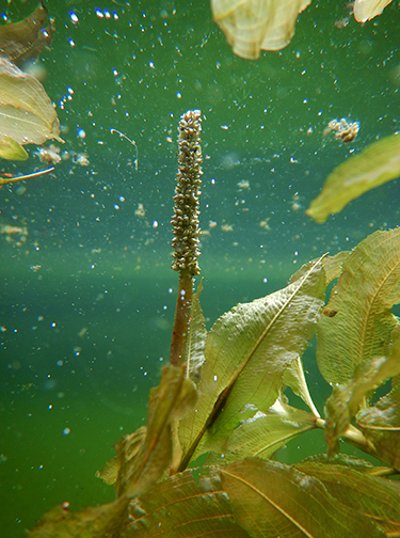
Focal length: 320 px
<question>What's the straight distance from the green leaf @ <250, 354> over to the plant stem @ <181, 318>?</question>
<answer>2.6 cm</answer>
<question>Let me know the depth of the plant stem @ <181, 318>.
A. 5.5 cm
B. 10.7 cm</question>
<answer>B</answer>
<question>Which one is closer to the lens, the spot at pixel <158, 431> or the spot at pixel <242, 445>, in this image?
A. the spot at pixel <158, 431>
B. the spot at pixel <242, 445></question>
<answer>A</answer>
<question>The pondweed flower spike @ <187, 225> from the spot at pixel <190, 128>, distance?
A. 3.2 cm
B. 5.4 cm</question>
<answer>A</answer>
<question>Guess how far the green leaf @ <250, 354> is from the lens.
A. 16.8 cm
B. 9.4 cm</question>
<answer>B</answer>
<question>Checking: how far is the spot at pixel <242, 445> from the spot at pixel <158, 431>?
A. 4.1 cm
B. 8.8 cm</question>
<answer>A</answer>
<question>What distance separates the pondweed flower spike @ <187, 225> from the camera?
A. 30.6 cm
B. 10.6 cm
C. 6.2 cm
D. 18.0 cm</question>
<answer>B</answer>
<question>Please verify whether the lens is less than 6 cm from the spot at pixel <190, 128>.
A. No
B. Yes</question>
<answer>A</answer>
